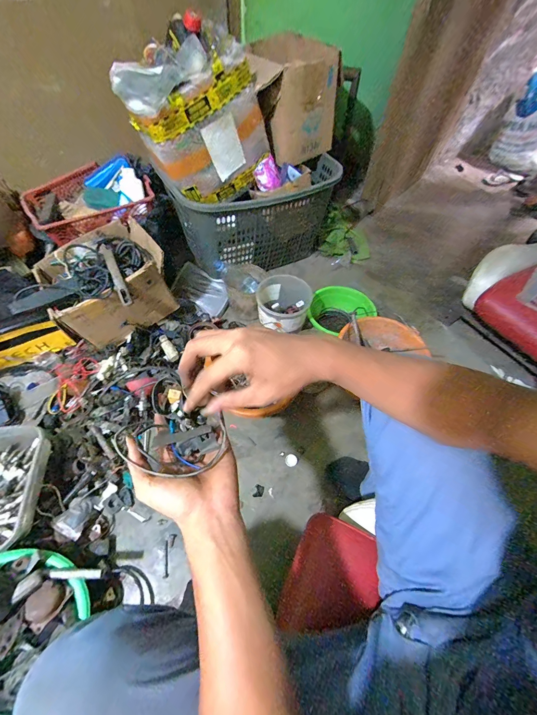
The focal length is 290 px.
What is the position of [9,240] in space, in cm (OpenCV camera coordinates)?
(-70.0, -31.6, 79.6)

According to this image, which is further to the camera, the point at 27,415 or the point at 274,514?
the point at 27,415

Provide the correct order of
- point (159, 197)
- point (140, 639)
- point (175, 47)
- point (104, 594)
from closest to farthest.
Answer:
point (140, 639)
point (104, 594)
point (175, 47)
point (159, 197)

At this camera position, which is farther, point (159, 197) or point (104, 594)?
point (159, 197)

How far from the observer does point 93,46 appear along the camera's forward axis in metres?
0.775

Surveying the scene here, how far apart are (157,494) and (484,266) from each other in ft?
4.371

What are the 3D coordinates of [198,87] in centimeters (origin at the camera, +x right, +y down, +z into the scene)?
(-16.7, -63.9, 69.7)

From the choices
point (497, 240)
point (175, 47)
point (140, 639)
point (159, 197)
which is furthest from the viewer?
point (497, 240)

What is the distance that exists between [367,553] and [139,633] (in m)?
0.374

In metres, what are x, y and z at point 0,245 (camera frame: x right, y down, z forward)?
(-0.698, -0.292, 0.767)

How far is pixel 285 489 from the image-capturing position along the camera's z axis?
2.443 feet

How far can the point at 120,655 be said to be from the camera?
249 millimetres

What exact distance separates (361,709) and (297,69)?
4.057ft

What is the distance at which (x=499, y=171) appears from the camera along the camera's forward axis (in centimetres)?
185.6

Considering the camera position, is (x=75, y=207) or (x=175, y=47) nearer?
(x=175, y=47)

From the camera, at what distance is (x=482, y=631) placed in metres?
0.350

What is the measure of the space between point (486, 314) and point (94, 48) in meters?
1.356

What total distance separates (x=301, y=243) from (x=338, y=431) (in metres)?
0.699

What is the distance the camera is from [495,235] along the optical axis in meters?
1.511

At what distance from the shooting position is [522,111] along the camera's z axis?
173.5 centimetres

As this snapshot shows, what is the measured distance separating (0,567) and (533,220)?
2259mm

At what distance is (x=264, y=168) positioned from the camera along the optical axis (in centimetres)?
91.2

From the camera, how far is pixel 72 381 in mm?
818
